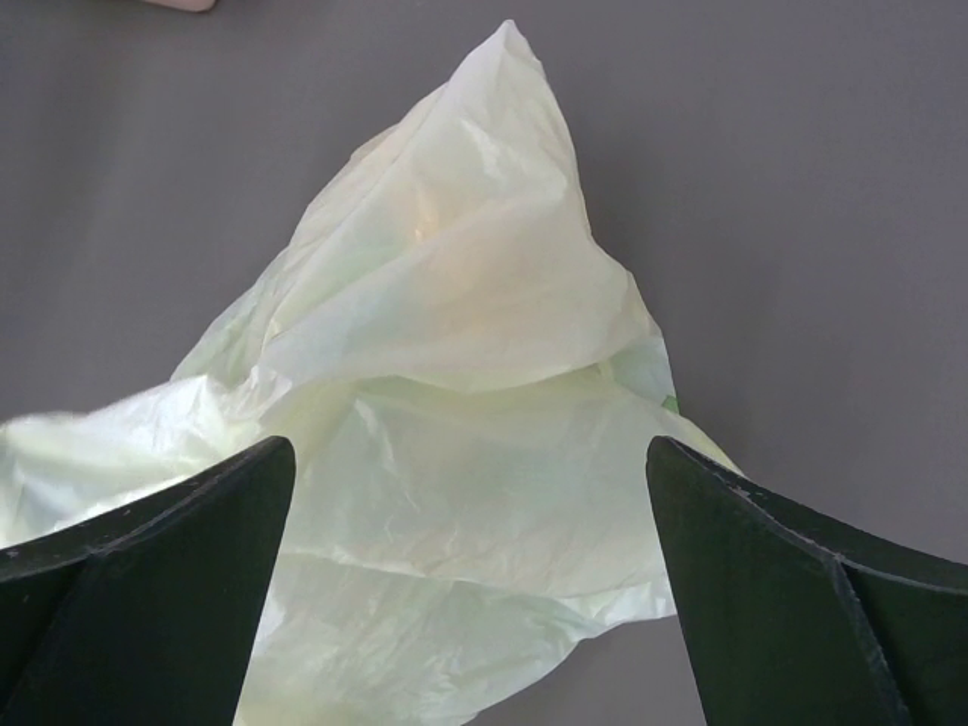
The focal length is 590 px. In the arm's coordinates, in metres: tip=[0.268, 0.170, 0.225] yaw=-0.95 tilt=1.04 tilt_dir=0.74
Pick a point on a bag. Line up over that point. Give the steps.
Bag: at (454, 378)
Going straight down, the gripper lands at: (519, 452)
Error right in the image ≈ -0.021 m
Error up in the image ≈ 0.027 m
Image right, in the arm's axes = (cos(yaw), sin(yaw)) = (cos(-0.95), sin(-0.95)) = (0.582, -0.813)
Image up, in the arm's axes = (-sin(yaw), cos(yaw)) = (0.813, 0.582)
Move = error right · image right + error up · image up = -0.021 · (0.582, -0.813) + 0.027 · (0.813, 0.582) = (0.010, 0.033) m
Goal = tip + move = (0.268, 0.170) + (0.010, 0.033) = (0.278, 0.203) m
Length of the move = √(0.010² + 0.033²) = 0.034 m
Lined up before moving (within 0.02 m)? 0.034 ≥ 0.02, so no
